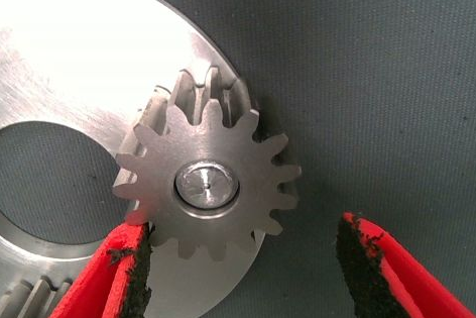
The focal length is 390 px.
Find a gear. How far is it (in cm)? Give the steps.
Position in the image: (198, 176)
Edges: (148, 104), (255, 241)
Size in pixels = √((255 − 148)² + (241 − 104)²) = 174 px
Physical size ≈ 4.0 cm
Distance from the camera = focal length × physical size / size in pixels = 390 × 4.0 / 174 = 9.0 cm
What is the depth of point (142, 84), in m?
0.105
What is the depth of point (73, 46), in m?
0.101
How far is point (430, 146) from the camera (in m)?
0.118
